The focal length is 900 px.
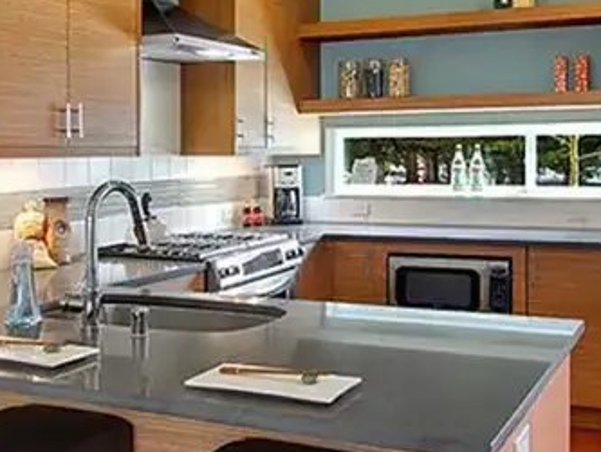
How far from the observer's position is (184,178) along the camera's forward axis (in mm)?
4527

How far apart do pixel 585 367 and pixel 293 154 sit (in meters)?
2.01

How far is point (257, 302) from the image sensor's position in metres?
2.53

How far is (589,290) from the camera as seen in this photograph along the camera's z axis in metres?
4.11

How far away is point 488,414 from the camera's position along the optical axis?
58.1 inches

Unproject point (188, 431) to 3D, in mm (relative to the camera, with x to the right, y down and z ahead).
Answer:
(-237, 434, 1927)

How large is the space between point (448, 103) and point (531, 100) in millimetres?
429

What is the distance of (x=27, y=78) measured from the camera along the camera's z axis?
3.02 m

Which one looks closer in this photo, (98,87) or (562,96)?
(98,87)

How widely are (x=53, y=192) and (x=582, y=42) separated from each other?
109 inches

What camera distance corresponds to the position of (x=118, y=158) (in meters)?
3.85

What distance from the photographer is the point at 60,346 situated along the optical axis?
1934mm

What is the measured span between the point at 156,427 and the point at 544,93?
3.19 meters

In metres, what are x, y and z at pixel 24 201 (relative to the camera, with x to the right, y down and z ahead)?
(-1.06, -0.10, 3.49)

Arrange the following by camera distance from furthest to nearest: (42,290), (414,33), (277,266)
(414,33) > (277,266) > (42,290)

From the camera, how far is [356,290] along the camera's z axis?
4.58 m

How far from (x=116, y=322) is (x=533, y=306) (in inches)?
94.6

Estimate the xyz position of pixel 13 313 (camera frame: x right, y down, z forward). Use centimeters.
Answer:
(-70, 21, 222)

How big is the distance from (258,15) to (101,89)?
138cm

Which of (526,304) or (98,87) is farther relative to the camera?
(526,304)

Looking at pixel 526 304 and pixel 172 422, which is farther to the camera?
pixel 526 304

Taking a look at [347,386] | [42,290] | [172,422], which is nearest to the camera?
[347,386]

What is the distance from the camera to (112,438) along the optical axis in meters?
1.90
